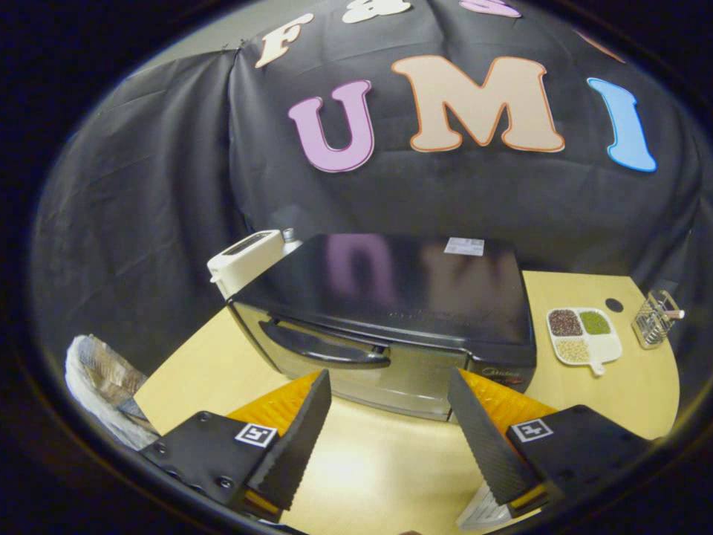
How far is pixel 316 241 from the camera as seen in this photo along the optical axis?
1.260ft

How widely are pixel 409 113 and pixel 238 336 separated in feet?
2.325

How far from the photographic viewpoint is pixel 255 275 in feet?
1.841

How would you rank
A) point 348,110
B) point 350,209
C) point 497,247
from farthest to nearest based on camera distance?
point 350,209, point 348,110, point 497,247

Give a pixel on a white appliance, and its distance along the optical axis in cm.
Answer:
[246, 260], 53.5 cm

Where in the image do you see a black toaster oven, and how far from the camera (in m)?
[394, 297], 0.217 m

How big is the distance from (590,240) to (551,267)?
14.2 centimetres

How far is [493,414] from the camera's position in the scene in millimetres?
73

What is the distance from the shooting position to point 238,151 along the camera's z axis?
73.9 centimetres

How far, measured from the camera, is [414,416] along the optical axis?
0.256 m

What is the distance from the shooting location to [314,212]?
0.767 metres

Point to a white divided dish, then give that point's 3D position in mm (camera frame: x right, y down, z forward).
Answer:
[582, 336], at (387, 136, 269)

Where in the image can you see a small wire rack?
(654,319)

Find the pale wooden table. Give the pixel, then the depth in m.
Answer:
[209, 364], 0.430 m

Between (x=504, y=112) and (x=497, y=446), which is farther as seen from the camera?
(x=504, y=112)

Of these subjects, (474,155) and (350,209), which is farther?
(350,209)

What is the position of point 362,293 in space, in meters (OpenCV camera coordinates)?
(0.006, 0.028, 0.234)

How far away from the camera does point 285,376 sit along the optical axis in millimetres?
373

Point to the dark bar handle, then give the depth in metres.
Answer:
(324, 348), 0.198 metres

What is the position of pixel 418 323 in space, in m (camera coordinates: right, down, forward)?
(0.048, 0.050, 0.181)

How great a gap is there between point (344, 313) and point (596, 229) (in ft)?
2.031

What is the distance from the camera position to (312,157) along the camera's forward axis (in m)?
0.655

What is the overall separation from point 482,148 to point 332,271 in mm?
454
